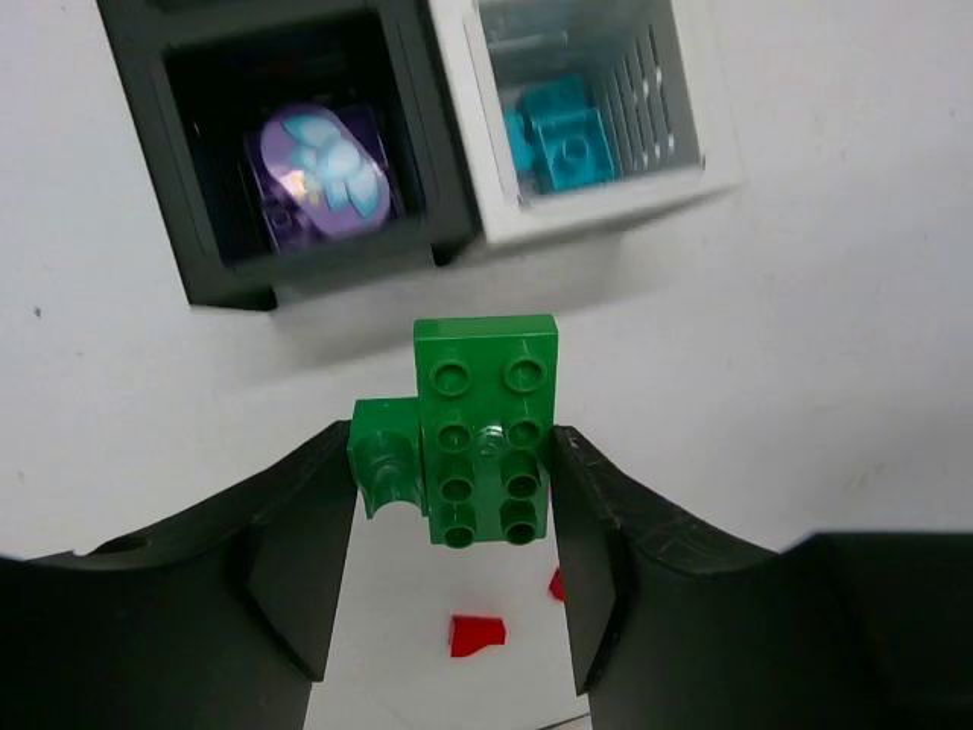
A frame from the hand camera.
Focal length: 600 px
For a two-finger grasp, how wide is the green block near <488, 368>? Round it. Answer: About 3 cm across.
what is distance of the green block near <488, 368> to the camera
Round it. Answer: About 13 cm.
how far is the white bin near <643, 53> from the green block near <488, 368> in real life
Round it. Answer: About 19 cm, straight-line.
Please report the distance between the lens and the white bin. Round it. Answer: About 25 cm.
